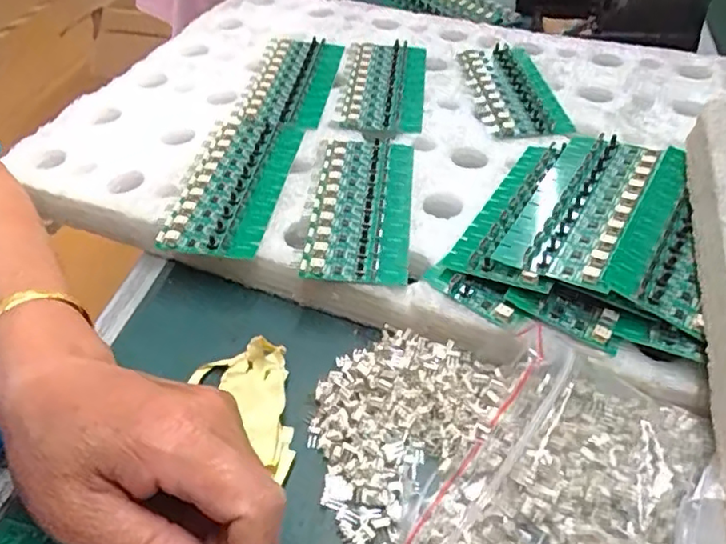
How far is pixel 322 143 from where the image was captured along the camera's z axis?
0.43 metres

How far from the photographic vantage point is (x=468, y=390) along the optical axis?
31.5 centimetres

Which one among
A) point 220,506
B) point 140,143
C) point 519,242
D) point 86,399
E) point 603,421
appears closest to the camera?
point 220,506

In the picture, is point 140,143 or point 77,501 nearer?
point 77,501

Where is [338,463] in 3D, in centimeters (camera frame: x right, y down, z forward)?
(-1.2, 9.5, 30.0)

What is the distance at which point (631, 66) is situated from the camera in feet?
1.72

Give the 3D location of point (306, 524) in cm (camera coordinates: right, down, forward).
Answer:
(-2.7, 11.9, 28.4)

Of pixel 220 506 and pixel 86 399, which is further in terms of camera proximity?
pixel 86 399

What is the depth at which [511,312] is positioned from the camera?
1.058ft

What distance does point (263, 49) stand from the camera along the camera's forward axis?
543 millimetres

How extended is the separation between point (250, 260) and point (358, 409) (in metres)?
0.11

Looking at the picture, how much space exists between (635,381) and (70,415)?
0.26 meters

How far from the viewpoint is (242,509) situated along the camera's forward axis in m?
0.20

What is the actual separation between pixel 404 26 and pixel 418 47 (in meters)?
0.05

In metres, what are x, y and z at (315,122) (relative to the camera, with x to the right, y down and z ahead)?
(-0.037, -0.117, 0.469)

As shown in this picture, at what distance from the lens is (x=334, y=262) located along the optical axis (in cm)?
35.2

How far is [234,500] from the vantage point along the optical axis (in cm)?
19.7

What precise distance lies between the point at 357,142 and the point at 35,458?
295mm

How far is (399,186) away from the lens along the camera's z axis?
404mm

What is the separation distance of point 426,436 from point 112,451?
0.521ft

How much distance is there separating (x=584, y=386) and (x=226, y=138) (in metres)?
0.29

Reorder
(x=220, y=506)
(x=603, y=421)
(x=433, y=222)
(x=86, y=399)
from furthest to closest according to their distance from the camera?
(x=433, y=222)
(x=603, y=421)
(x=86, y=399)
(x=220, y=506)
